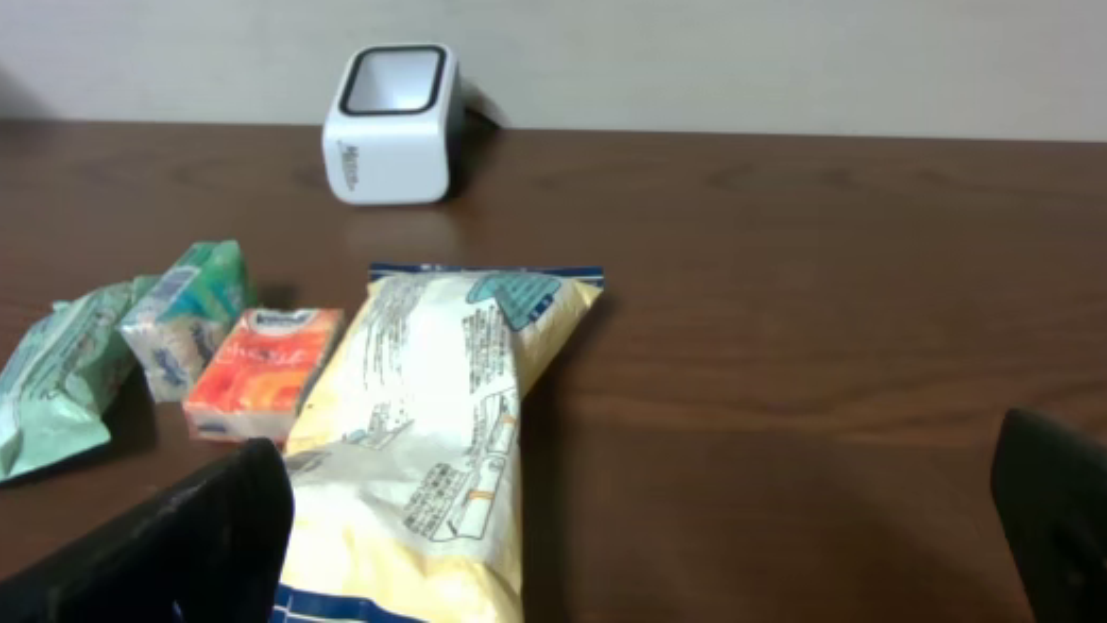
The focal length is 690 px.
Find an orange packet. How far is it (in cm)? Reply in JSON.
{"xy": [241, 400], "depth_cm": 30.2}
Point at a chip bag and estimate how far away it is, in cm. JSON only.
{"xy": [402, 445], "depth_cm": 26.2}
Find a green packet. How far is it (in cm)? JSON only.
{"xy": [32, 424], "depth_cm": 29.1}
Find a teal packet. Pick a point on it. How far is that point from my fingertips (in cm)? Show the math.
Where the fingertips would meet: at (623, 491), depth ≈ 9.5 cm
Teal packet: at (179, 322), depth ≈ 32.3 cm
Forward = object depth - fingertip depth = 32.3 - 9.5 = 22.8 cm
Right of the fingertips ≈ -21.0 cm
Down from the fingertips ≈ 0.5 cm
Total distance = sqrt(forward^2 + right^2 + down^2) = sqrt(22.8^2 + (-21.0)^2 + 0.5^2) = 31.0 cm
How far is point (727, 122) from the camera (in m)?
0.606
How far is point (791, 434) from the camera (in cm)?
31.4
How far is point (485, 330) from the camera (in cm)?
28.6
